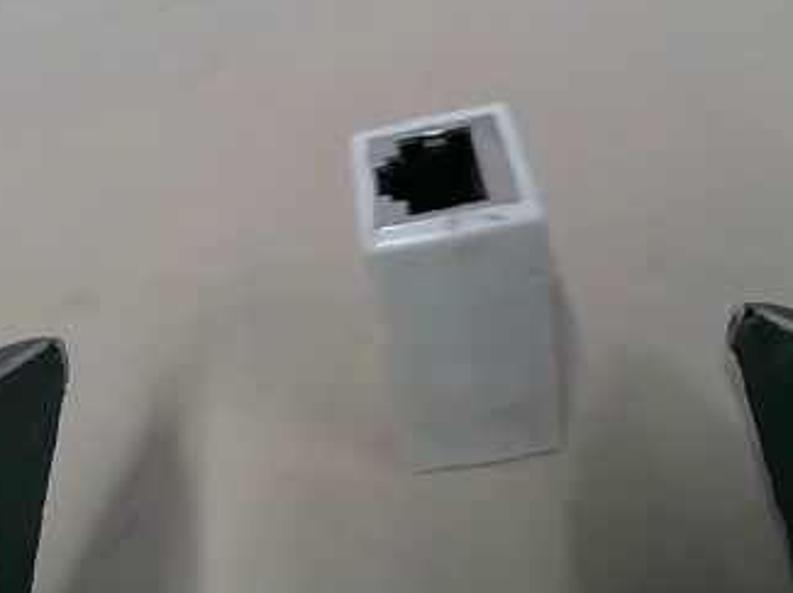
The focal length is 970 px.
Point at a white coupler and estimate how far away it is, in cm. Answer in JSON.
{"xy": [455, 279], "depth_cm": 9.4}
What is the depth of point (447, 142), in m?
0.101
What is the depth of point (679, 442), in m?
0.107
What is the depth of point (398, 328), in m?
0.097
